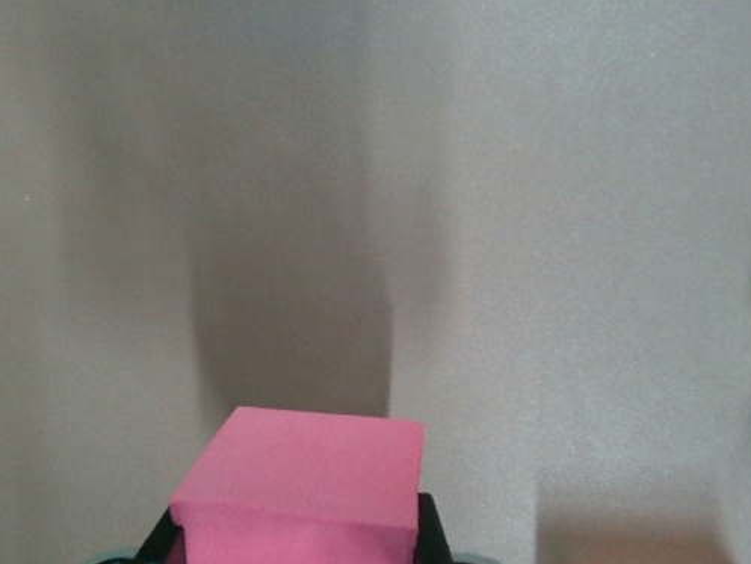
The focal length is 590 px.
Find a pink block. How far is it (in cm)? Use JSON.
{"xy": [295, 508], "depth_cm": 13.1}
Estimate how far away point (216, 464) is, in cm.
14.9
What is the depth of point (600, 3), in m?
0.193
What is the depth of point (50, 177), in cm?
23.2
